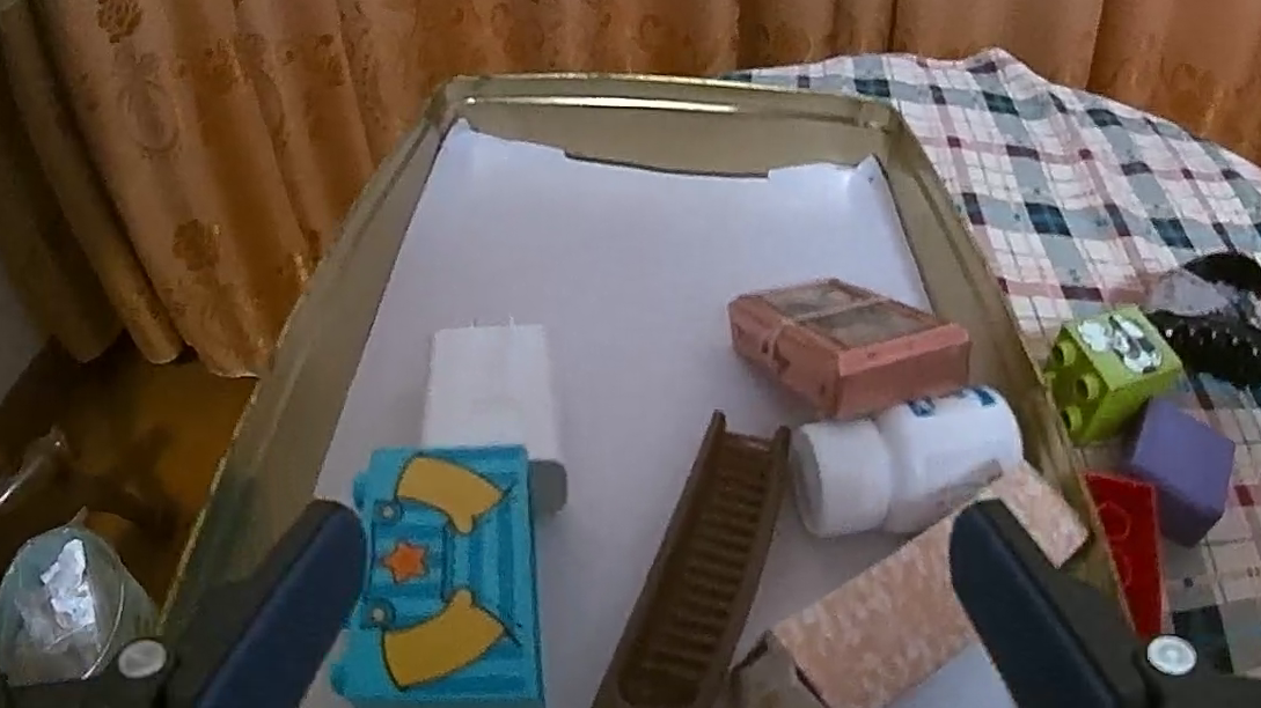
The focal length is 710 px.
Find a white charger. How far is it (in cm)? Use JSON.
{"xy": [490, 386], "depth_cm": 18.8}
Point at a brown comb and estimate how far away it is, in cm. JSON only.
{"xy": [694, 596], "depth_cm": 15.3}
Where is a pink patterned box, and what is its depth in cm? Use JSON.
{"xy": [891, 625], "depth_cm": 11.9}
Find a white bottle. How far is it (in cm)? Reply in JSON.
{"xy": [900, 458], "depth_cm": 16.2}
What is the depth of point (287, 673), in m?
0.076
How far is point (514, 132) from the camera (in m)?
0.303
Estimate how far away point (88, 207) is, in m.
0.787
